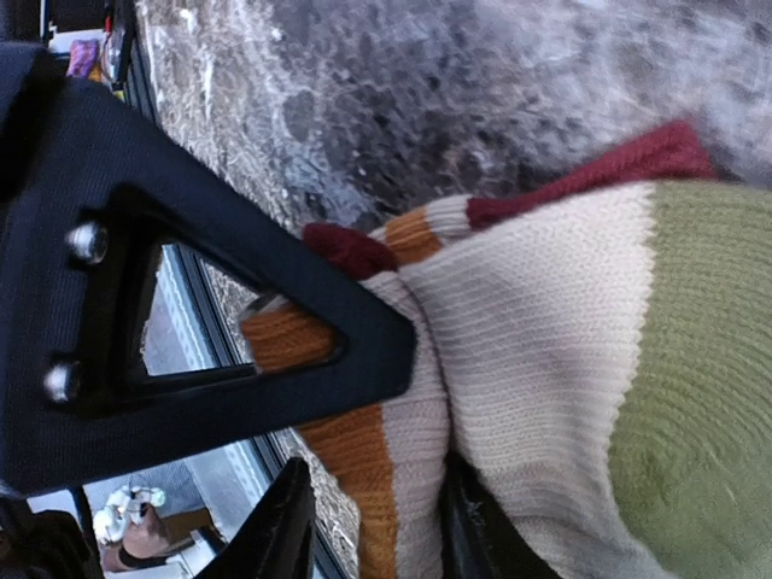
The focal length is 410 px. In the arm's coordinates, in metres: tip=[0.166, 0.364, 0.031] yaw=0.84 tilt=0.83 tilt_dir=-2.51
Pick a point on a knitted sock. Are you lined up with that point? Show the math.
Knitted sock: at (376, 467)
Spot straight below the gripper: (431, 462)
Offset right in the picture ≈ 0.007 m (measured in the arm's xy plane; from this camera angle, the point appears left of the landing spot)
Offset up in the picture ≈ 0.020 m
Picture right, in the arm's axes = (cos(yaw), sin(yaw)) = (cos(0.84), sin(0.84)) = (0.667, 0.745)
Picture up, in the arm's axes = (-sin(yaw), cos(yaw)) = (-0.745, 0.667)
Move = offset right · picture right + offset up · picture up = 0.007 · (0.667, 0.745) + 0.020 · (-0.745, 0.667) = (-0.010, 0.019) m
Goal = tip + move = (0.166, 0.364) + (-0.010, 0.019) = (0.156, 0.383) m
Length of the move = √((-0.010)² + 0.019²) = 0.021 m
Lined up (within 0.02 m)? 0.021 ≥ 0.02, so no
